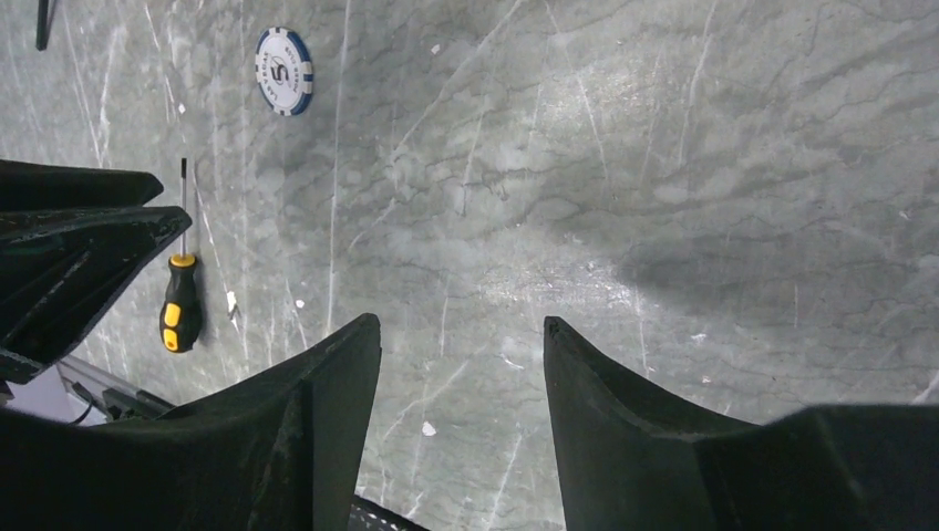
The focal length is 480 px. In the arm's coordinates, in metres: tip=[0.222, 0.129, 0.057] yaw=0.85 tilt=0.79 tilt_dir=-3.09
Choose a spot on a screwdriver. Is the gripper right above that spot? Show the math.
Screwdriver: at (181, 314)
Going straight down, the gripper lands at: (535, 277)
Offset right in the image ≈ -0.277 m
Offset up in the image ≈ -0.082 m
Image right, in the arm's axes = (cos(yaw), sin(yaw)) = (cos(0.85), sin(0.85)) = (0.660, 0.751)
Image up, in the arm's axes = (-sin(yaw), cos(yaw)) = (-0.751, 0.660)
Move = offset right × image right + offset up × image up = -0.277 × (0.660, 0.751) + (-0.082) × (-0.751, 0.660) = (-0.121, -0.262) m
Target = tip + move = (0.222, 0.129) + (-0.121, -0.262) = (0.101, -0.133) m
Length of the move = √((-0.121)² + (-0.262)²) = 0.289 m
Lined up (within 0.02 m)? 0.289 ≥ 0.02, so no
